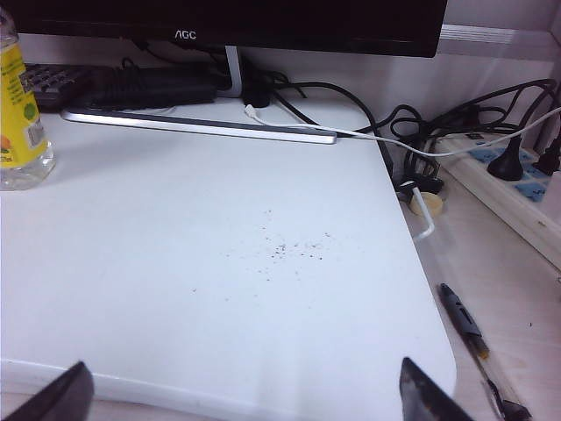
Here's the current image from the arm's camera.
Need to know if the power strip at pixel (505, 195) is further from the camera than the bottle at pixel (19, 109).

yep

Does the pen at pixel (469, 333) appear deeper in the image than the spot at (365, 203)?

nope

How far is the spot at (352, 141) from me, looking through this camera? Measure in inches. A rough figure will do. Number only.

18

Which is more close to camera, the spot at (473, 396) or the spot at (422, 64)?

spot at (473, 396)

